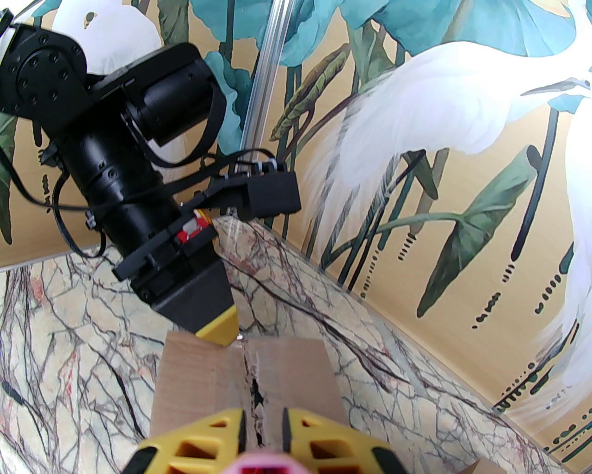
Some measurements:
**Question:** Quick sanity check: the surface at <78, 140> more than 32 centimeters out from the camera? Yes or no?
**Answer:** no

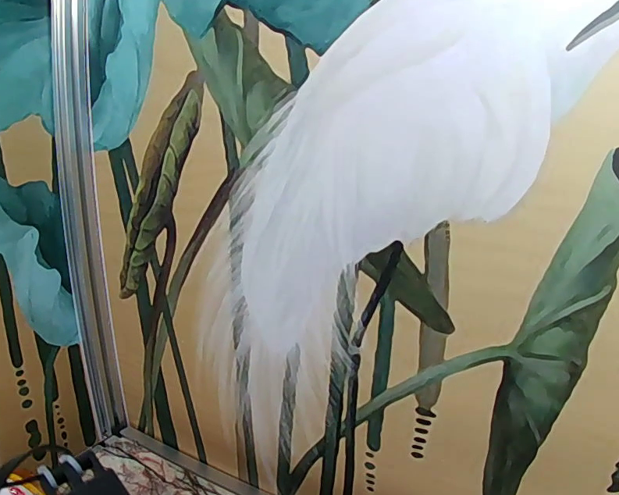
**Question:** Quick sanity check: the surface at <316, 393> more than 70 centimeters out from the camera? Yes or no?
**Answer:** no

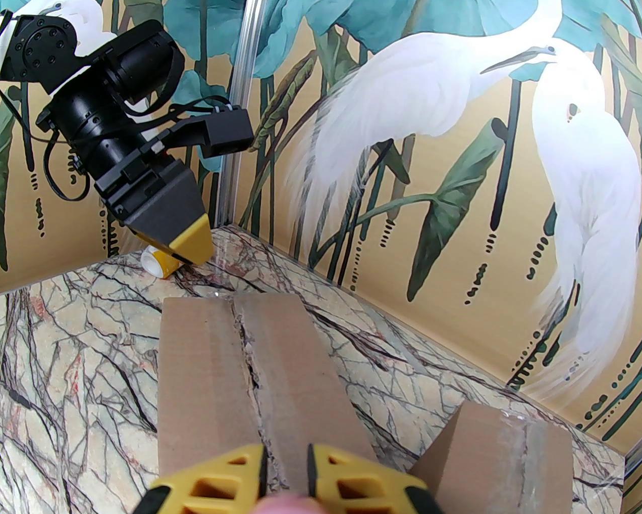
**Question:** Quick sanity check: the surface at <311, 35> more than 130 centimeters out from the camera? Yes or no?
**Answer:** no

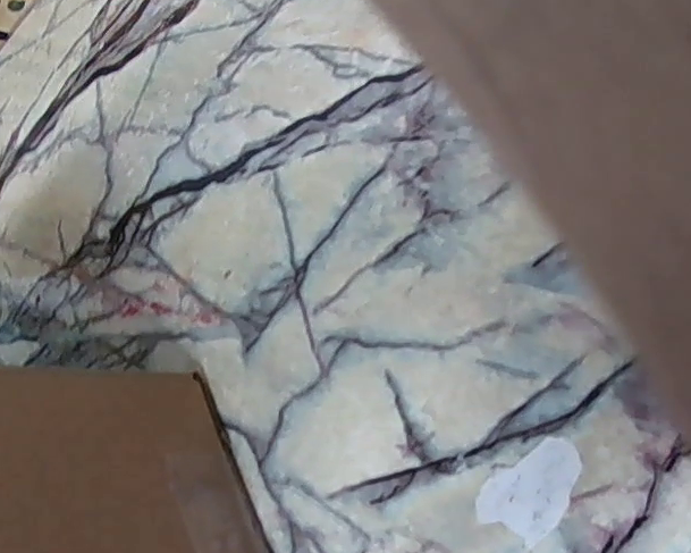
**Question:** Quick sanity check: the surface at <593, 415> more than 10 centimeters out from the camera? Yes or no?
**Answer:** yes

